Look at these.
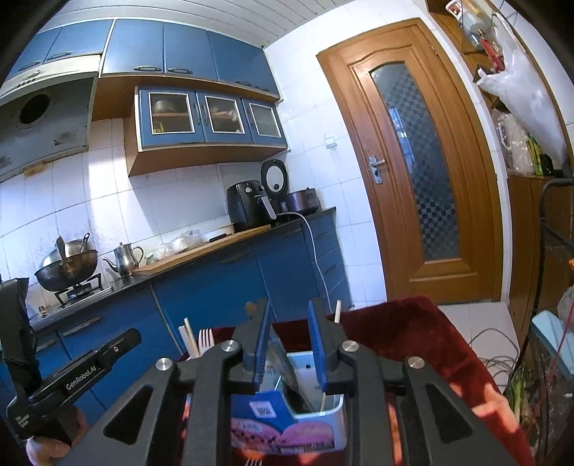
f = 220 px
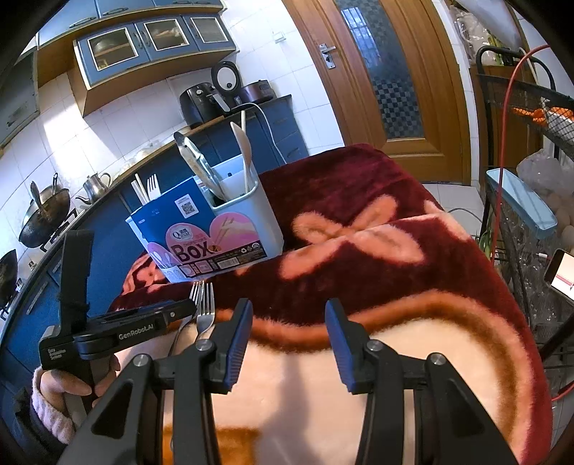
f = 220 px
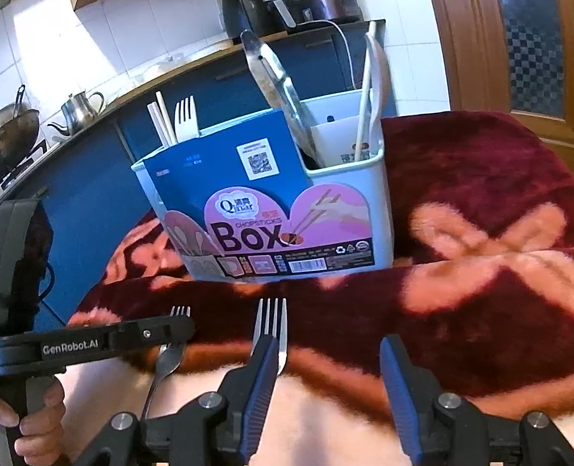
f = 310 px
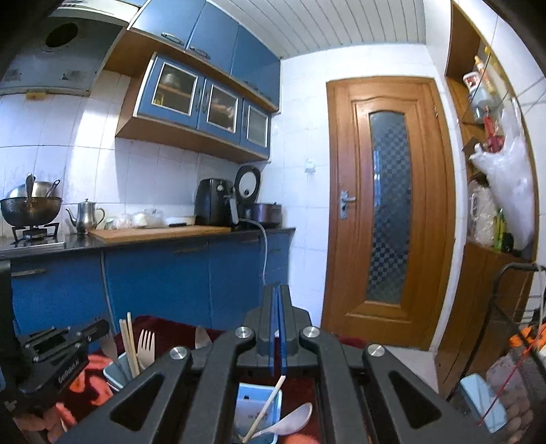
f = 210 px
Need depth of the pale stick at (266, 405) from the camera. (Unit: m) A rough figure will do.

0.15m

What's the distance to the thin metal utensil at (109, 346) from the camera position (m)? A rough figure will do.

0.15m

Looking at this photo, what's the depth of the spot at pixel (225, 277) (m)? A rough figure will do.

0.98m

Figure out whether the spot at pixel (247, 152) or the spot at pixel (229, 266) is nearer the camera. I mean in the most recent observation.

The spot at pixel (229, 266)

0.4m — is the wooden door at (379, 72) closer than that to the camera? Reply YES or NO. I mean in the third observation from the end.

NO

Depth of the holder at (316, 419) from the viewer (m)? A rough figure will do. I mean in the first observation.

0.16m

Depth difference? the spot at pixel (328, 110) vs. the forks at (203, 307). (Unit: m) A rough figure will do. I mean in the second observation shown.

1.01m

